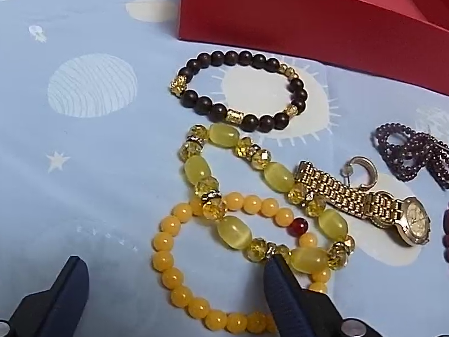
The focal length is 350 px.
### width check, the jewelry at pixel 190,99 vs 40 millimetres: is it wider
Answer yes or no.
Yes

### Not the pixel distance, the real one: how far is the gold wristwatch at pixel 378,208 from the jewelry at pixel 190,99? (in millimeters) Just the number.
101

